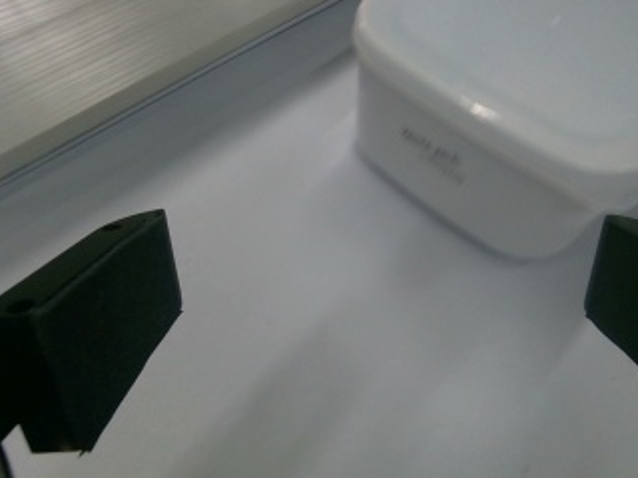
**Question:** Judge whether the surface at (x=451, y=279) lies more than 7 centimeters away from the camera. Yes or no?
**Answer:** yes

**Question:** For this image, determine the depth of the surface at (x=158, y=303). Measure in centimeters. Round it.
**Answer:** 9 centimeters

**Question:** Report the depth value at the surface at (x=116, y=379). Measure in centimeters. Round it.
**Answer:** 8 centimeters

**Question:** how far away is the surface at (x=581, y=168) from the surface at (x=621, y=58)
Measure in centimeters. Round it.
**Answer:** 5 centimeters

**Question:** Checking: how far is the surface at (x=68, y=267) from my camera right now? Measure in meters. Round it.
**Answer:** 0.07 meters

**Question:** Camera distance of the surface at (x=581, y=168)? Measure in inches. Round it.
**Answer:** 4 inches

